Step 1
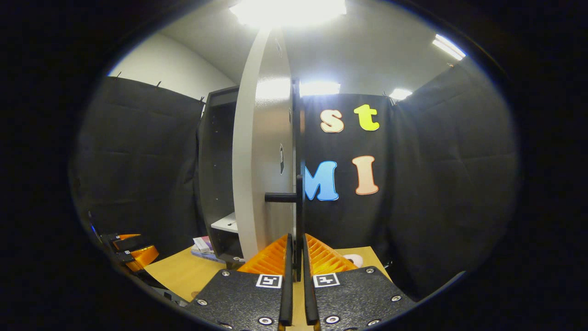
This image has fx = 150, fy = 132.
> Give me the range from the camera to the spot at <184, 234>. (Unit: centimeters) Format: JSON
{"result_cm": 95.4}
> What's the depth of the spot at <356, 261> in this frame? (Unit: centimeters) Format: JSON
{"result_cm": 55.3}
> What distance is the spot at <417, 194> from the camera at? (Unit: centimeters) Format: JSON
{"result_cm": 64.9}
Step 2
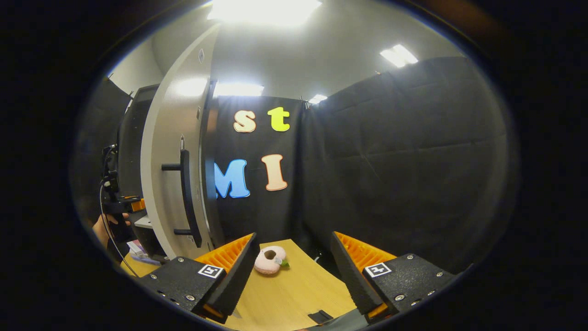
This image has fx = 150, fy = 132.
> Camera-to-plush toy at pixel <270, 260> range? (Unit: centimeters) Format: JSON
{"result_cm": 58.4}
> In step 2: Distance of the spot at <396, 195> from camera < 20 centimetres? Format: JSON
{"result": false}
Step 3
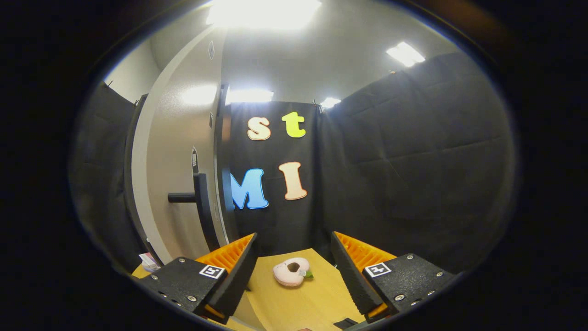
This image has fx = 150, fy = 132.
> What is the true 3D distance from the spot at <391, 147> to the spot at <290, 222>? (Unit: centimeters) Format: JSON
{"result_cm": 81.5}
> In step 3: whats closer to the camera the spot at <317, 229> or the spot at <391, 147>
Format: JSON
{"result": "spot at <391, 147>"}
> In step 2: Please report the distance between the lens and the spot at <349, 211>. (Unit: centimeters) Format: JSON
{"result_cm": 81.6}
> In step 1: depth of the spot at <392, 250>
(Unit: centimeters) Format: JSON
{"result_cm": 72.0}
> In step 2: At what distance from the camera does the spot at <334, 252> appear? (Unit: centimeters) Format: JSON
{"result_cm": 11.8}
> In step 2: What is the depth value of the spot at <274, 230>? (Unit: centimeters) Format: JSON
{"result_cm": 98.0}
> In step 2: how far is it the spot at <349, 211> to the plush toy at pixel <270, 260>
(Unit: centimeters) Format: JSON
{"result_cm": 55.0}
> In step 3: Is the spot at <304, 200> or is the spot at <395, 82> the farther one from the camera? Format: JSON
{"result": "spot at <304, 200>"}
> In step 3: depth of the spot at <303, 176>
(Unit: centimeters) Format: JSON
{"result_cm": 102.5}
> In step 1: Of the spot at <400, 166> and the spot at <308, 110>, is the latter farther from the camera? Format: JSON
{"result": true}
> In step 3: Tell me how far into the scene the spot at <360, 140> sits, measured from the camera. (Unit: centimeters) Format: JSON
{"result_cm": 84.6}
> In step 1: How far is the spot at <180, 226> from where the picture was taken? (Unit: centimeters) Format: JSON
{"result_cm": 94.6}
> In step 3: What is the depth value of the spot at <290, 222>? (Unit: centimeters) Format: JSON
{"result_cm": 93.6}
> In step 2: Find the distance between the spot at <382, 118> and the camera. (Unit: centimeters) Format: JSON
{"result_cm": 65.5}
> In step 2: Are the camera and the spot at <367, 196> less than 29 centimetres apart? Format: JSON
{"result": false}
